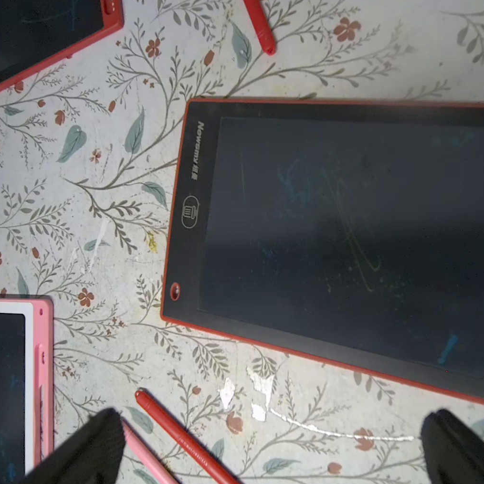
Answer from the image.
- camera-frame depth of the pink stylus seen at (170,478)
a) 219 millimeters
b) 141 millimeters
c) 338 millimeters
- a) 219 millimeters
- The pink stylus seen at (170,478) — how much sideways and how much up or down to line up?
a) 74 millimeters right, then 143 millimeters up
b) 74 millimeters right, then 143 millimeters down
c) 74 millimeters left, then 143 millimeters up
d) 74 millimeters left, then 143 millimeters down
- d) 74 millimeters left, then 143 millimeters down
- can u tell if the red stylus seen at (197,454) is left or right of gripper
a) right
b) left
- b) left
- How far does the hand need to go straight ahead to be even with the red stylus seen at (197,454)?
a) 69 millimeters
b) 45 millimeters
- a) 69 millimeters
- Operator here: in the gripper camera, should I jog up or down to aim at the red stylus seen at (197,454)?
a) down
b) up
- a) down
